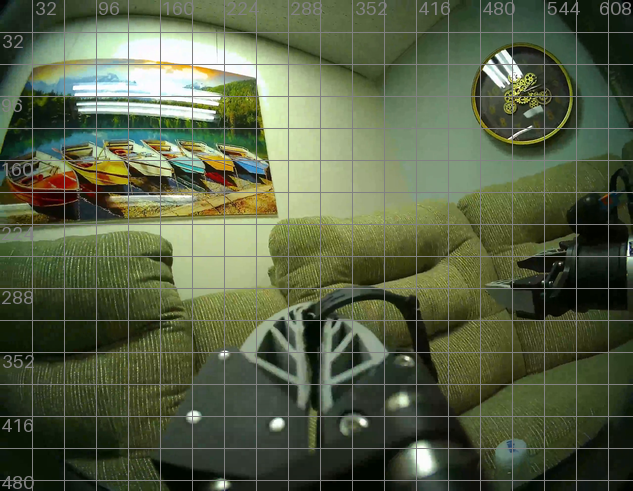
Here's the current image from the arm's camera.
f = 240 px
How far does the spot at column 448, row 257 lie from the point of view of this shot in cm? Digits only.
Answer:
77.3
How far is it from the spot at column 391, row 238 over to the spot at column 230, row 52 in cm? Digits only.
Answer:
135.2
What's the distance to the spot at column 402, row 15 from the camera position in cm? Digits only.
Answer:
130.1
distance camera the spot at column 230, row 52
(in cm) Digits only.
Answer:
119.7
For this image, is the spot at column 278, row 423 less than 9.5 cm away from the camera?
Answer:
Yes
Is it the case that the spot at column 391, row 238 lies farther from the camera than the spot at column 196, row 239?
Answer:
No
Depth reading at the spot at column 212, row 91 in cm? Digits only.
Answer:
108.3
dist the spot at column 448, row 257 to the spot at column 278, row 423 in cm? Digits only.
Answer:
85.1
